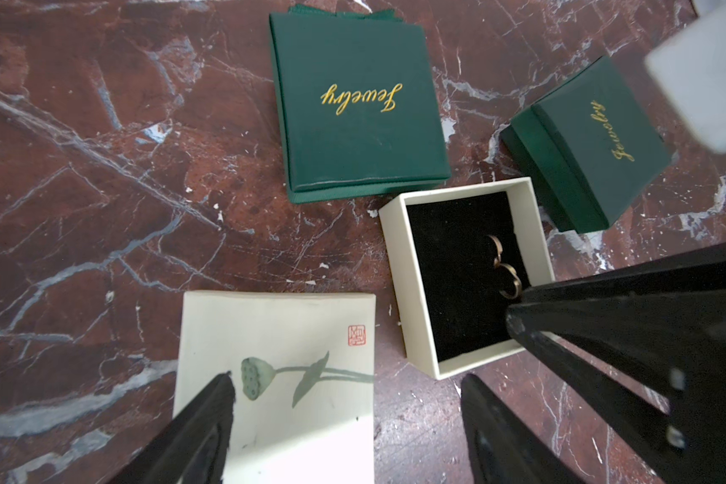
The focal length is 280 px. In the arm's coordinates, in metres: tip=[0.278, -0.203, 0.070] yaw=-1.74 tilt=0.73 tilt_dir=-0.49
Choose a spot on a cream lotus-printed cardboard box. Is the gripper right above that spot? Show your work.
Cream lotus-printed cardboard box: pixel (294, 344)
Spot straight below the gripper: (327, 365)
Gap right in the image ≈ -0.016 m
Gap up in the image ≈ 0.009 m
Image right, in the arm's axes = (cos(yaw), sin(yaw)) = (cos(-1.74), sin(-1.74)) = (-0.168, -0.986)
Image up, in the arm's axes = (-sin(yaw), cos(yaw)) = (0.986, -0.168)
Move = gap right × image right + gap up × image up = -0.016 × (-0.168, -0.986) + 0.009 × (0.986, -0.168) = (0.012, 0.014) m
Goal = tip + move = (0.278, -0.203) + (0.012, 0.014) = (0.290, -0.189) m
Distance to move = √(0.012² + 0.014²) = 0.018 m
Lined up (within 0.02 m)? 0.018 < 0.02, so yes
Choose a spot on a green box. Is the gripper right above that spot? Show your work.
Green box: pixel (583, 140)
Spot straight below the gripper: (327, 365)
Gap right in the image ≈ 0.155 m
Gap up in the image ≈ 0.116 m
Image right, in the arm's axes = (cos(yaw), sin(yaw)) = (cos(-1.74), sin(-1.74)) = (-0.168, -0.986)
Image up, in the arm's axes = (-sin(yaw), cos(yaw)) = (0.986, -0.168)
Move = gap right × image right + gap up × image up = 0.155 × (-0.168, -0.986) + 0.116 × (0.986, -0.168) = (0.088, -0.172) m
Goal = tip + move = (0.278, -0.203) + (0.088, -0.172) = (0.366, -0.375) m
Distance to move = √(0.088² + (-0.172)²) = 0.193 m
Lined up (within 0.02 m)? 0.193 ≥ 0.02, so no
